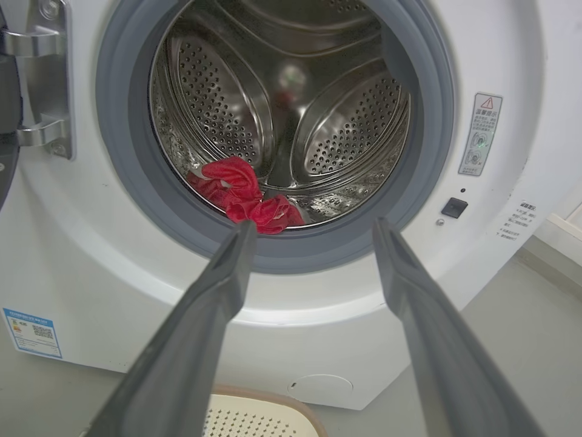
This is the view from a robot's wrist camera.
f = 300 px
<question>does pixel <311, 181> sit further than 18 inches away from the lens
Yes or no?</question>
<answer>yes</answer>
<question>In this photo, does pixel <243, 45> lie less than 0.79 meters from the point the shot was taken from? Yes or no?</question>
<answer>yes</answer>
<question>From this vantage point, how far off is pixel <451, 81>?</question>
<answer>249 millimeters</answer>
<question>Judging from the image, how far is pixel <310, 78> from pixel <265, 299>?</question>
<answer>456 millimeters</answer>
